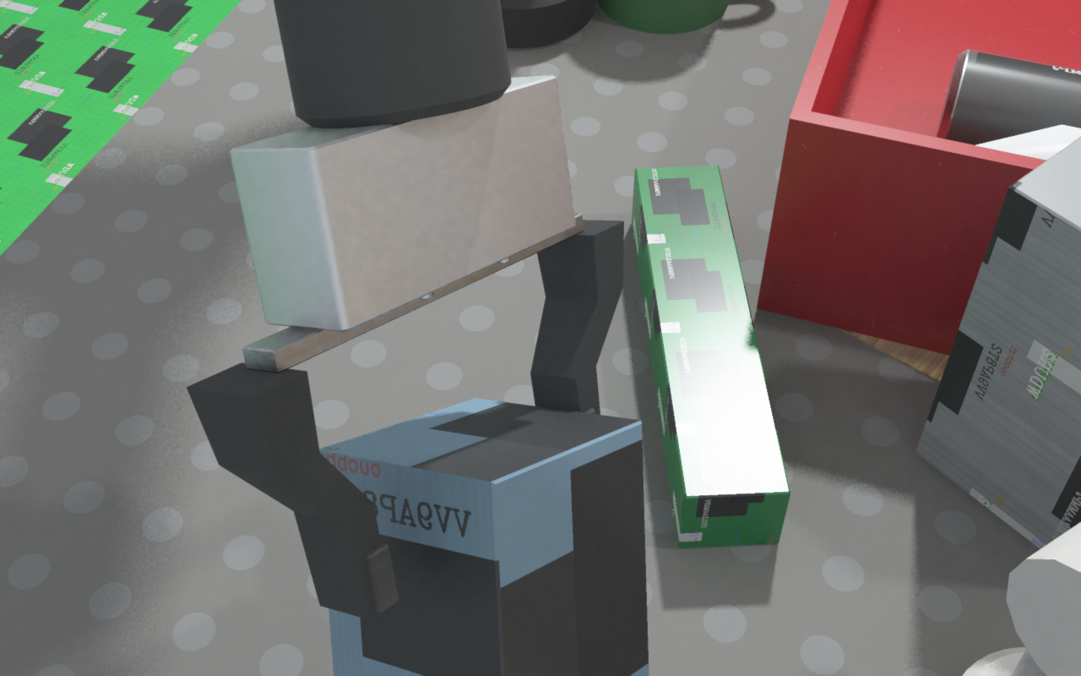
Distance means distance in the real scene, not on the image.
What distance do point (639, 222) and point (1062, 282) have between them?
0.764 ft

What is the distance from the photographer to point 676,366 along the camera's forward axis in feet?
1.87

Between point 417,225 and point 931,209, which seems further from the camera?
point 931,209

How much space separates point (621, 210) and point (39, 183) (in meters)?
1.44

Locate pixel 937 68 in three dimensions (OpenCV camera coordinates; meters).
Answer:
(0.239, -0.163, 0.771)

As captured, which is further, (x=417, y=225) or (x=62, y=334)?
(x=62, y=334)

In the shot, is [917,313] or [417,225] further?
[917,313]

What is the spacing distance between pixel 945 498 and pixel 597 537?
0.25 meters

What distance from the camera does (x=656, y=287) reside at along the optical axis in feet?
1.98

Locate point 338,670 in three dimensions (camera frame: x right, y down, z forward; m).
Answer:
(-0.061, 0.100, 0.384)

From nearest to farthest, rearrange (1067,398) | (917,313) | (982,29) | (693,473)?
(1067,398) < (693,473) < (917,313) < (982,29)

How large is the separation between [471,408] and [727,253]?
240 mm

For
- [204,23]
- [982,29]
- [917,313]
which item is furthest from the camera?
[204,23]

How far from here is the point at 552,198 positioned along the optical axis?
0.38 metres

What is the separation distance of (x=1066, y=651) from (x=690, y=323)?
0.797 feet

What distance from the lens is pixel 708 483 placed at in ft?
1.73

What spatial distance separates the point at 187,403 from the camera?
1.991 ft

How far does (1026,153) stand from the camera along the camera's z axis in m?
0.62

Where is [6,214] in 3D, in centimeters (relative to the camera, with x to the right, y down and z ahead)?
(-77.2, -17.9, 185.0)

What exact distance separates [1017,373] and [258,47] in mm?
505

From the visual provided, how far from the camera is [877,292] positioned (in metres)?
0.61

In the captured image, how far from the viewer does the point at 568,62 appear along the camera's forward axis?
0.79 metres

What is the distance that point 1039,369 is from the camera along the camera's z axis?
49.6 cm
